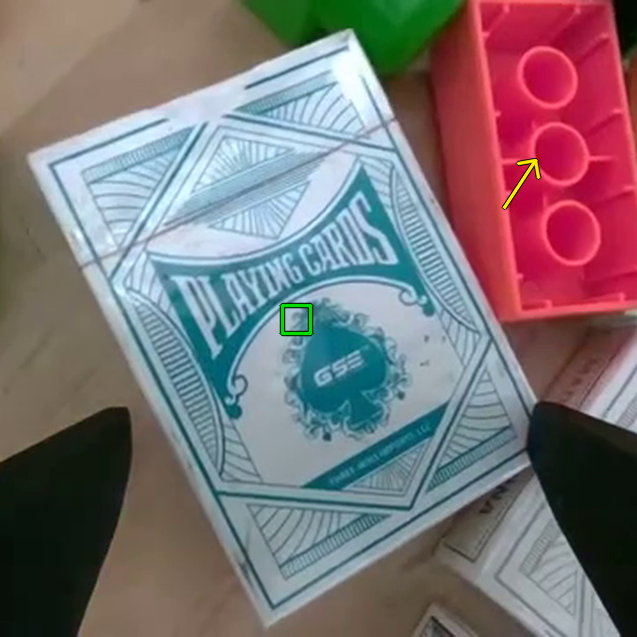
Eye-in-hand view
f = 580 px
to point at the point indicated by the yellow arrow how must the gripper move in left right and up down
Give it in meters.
0.042 meters to the right, 0.047 meters up

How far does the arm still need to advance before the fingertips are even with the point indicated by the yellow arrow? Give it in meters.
roughly 0.022 meters

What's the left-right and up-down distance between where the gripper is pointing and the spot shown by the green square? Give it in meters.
0.006 meters to the left, 0.021 meters up

